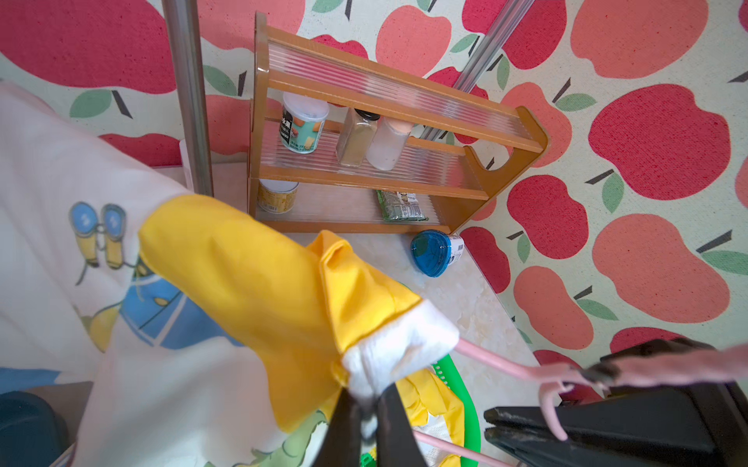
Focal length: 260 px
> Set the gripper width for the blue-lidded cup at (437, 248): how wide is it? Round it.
10 cm
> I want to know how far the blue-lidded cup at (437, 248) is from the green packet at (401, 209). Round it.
12 cm
